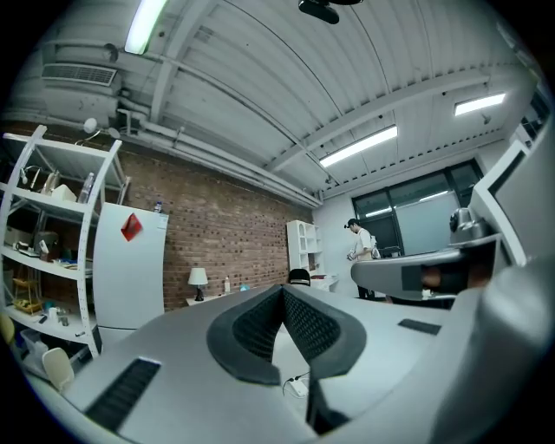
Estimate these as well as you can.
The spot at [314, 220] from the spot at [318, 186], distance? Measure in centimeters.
95.3
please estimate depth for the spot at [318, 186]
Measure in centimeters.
317.3
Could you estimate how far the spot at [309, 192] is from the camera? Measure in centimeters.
346.7
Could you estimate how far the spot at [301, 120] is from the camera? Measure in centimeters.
147.0
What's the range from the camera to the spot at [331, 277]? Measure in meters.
2.268
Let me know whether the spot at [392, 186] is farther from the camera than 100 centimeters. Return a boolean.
True
